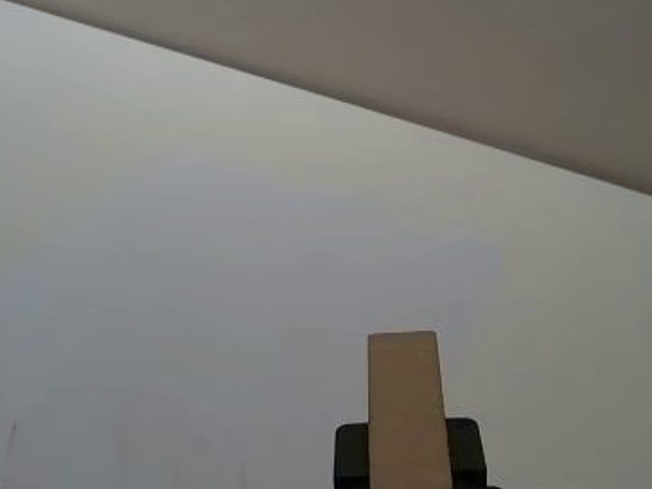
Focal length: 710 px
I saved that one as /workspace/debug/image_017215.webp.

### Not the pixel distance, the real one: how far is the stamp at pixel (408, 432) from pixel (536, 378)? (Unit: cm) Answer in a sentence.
Going straight from the stamp at pixel (408, 432) to pixel (536, 378) covers 16.8 cm.

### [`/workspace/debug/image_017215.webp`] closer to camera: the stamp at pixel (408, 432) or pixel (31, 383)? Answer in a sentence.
The nearer to the camera, of the stamp at pixel (408, 432) and pixel (31, 383), is the stamp at pixel (408, 432).

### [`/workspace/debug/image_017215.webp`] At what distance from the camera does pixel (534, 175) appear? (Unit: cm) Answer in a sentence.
The camera depth at pixel (534, 175) is 44.5 cm.

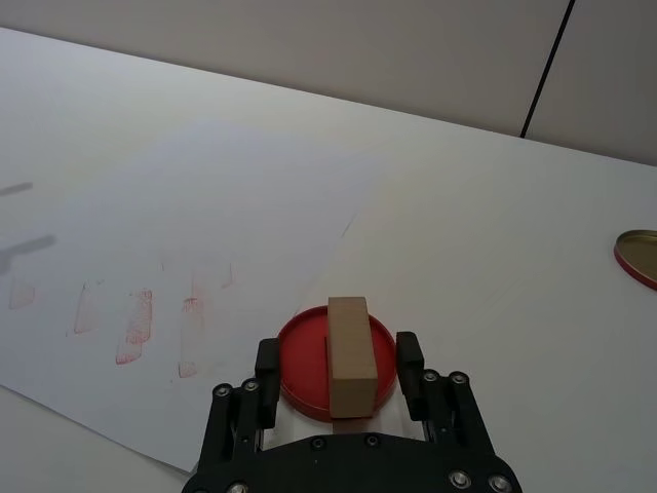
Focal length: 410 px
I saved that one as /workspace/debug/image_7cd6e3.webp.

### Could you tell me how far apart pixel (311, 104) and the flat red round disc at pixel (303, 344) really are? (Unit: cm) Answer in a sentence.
The distance from pixel (311, 104) to the flat red round disc at pixel (303, 344) is 33.5 cm.

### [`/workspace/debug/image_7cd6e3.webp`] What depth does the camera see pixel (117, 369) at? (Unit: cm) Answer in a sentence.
From where the picture was taken, pixel (117, 369) is about 21.3 cm away.

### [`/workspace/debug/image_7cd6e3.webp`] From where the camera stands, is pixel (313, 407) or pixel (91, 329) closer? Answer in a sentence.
In the comparison between pixel (313, 407) and pixel (91, 329), the closer to the camera is pixel (313, 407).

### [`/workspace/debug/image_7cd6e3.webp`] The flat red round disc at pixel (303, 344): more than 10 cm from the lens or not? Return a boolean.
True

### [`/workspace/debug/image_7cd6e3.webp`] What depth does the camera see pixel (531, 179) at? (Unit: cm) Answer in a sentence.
The distance between the lens and pixel (531, 179) is 36.6 cm.

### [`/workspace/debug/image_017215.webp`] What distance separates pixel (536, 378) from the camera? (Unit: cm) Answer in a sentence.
The range from the camera to pixel (536, 378) is 30.6 cm.

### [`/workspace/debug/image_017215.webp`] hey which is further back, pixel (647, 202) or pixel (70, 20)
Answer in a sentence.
Seen from the camera, of pixel (647, 202) and pixel (70, 20) the further one is pixel (70, 20).

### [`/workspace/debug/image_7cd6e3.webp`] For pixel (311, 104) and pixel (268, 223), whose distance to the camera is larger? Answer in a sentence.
Between pixel (311, 104) and pixel (268, 223), the object deeper in the scene is pixel (311, 104).

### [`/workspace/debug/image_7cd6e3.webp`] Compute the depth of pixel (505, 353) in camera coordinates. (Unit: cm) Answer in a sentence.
Seen from the camera, pixel (505, 353) lies at a depth of 23.0 cm.

